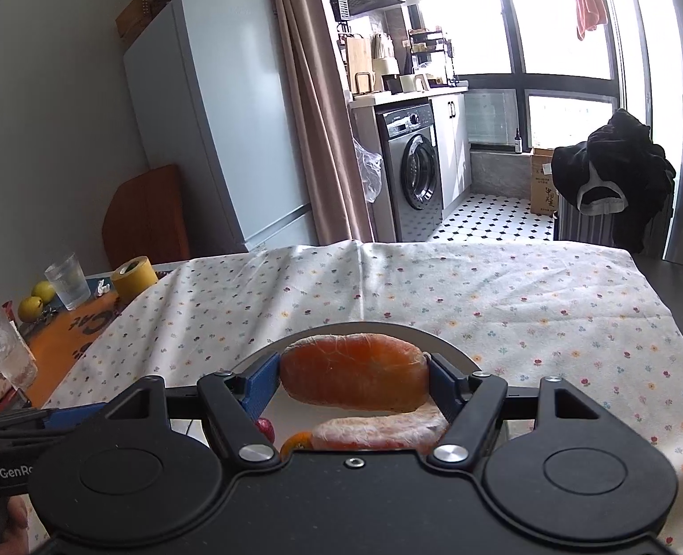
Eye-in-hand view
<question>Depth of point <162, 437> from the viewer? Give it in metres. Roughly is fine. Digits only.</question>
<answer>0.06</answer>
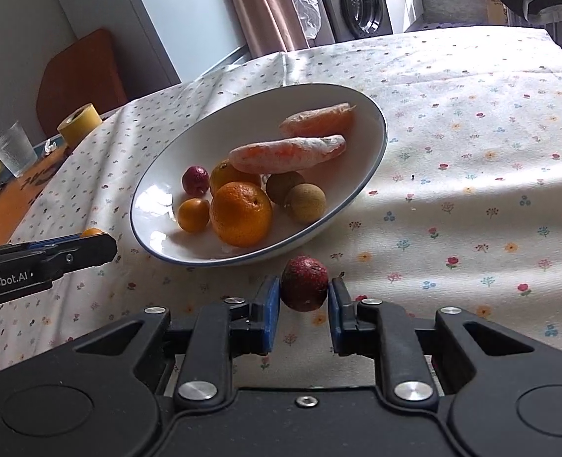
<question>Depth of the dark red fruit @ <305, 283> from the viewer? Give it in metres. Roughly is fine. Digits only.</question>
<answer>0.13</answer>
